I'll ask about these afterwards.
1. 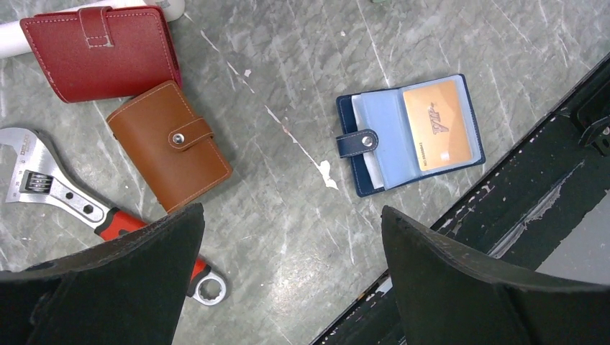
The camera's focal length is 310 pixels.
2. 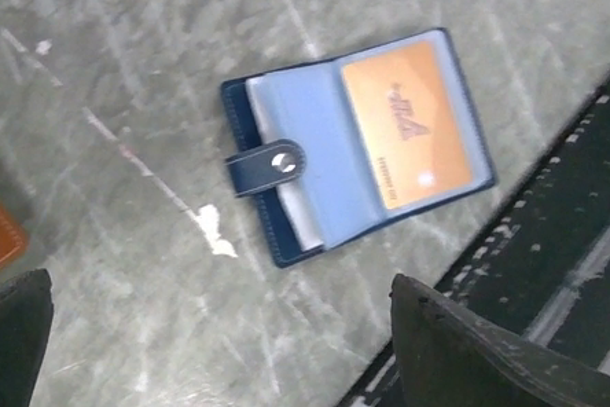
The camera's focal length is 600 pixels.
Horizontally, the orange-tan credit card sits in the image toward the right.
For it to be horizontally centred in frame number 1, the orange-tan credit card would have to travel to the left.
